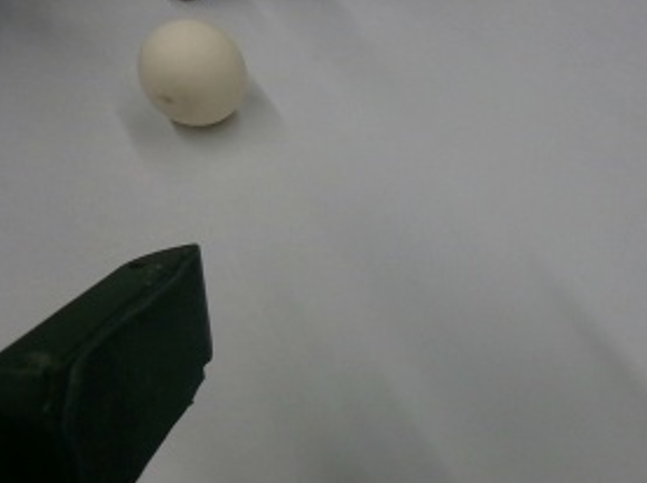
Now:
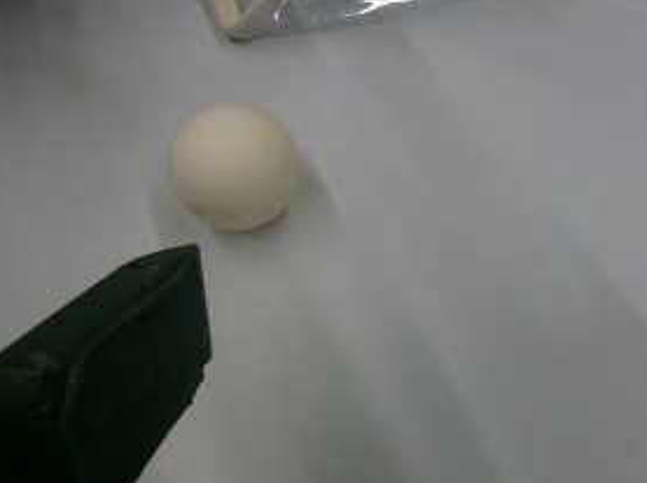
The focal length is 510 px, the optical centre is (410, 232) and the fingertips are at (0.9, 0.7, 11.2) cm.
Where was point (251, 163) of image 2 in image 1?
[209, 59]
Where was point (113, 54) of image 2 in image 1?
[74, 9]
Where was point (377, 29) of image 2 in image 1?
out of view
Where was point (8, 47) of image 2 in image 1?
out of view
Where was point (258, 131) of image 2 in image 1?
[214, 40]
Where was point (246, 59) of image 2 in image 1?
[194, 12]
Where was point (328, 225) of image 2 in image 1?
[275, 128]
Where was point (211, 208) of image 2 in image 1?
[177, 95]
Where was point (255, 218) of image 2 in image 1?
[214, 108]
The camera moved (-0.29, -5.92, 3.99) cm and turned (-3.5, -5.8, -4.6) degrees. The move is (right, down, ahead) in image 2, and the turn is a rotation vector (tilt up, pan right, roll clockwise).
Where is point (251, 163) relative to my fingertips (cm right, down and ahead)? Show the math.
In image 1: (209, 59)
Lens distortion: small
Without the rotation = (209, 59) rotated by (3.5, 5.8, 4.6) degrees = (278, 16)
Disparity in y = 16 - 163 = -147 px
Pixels from centre = 16 - 232 = -216 px
Depth = (focal length × move down - pixels from centre × move ahead) / disparity = (510 × (-5.92) - (-216) × 3.99) / (-147) = (-3019.2 - (-861.84)) / (-147) = -2157.36 / (-147) = 14.7 cm
Right of the camera = (x - centre x) × depth / focal length = (251 - 410) × 14.7 / 510 = -4.6 cm
Down from the camera = (y - centre y) × depth / focal length = (163 - 232) × 14.7 / 510 = -2.0 cm
Offset = (right, down, depth) - fingertips = (-4.6, -2.0, 14.7) - (0.9, 0.7, 11.2) = (-5.5, -2.7, 3.5) cm
Would closing now pinch that exact spot? no
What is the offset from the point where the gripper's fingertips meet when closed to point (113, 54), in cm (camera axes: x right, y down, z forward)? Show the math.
In image 1: (74, 9)
Lens distortion: small
Without the rotation = (74, 9) rotated by (3.5, 5.8, 4.6) degrees = (154, -39)
Disparity in y = -39 - 54 = -93 px
Pixels from centre = -39 - 232 = -271 px
Depth = (focal length × move down - pixels from centre × move ahead) / disparity = (510 × (-5.92) - (-271) × 3.99) / (-93) = (-3019.2 - (-1081.29)) / (-93) = -1937.91 / (-93) = 20.8 cm
Right of the camera ≈ -12.2 cm
Down from the camera ≈ -7.4 cm
Offset = (right, down, depth) - fingertips = (-12.2, -7.4, 20.8) - (0.9, 0.7, 11.2) = (-13.1, -8.1, 9.6) cm
Would closing now pinch that exact spot? no
